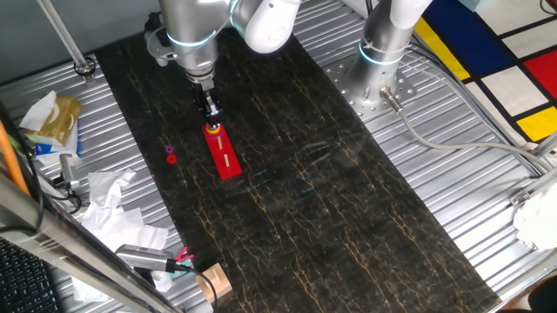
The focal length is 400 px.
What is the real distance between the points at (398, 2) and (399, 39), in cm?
13.3
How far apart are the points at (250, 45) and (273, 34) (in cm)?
4.9
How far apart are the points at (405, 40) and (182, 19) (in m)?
0.566
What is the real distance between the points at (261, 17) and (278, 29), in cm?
4.0
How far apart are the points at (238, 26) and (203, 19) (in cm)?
7.1
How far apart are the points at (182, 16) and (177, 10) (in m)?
0.013
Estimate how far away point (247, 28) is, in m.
0.728
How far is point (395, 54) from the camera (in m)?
1.049
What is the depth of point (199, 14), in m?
0.752
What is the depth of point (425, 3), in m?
0.915
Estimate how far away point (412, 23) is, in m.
0.969
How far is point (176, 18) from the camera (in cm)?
75.2
